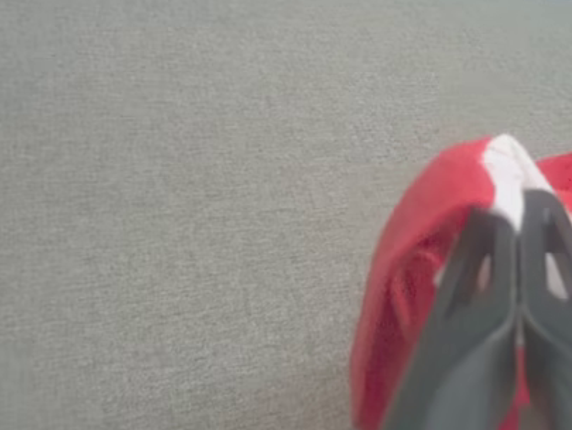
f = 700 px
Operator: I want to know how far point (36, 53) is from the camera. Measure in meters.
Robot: 0.354
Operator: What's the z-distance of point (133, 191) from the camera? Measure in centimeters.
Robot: 31.5
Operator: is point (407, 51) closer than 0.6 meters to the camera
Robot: yes
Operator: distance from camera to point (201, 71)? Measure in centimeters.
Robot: 36.5
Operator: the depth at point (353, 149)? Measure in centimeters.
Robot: 35.0
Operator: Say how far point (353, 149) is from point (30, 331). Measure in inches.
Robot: 5.9
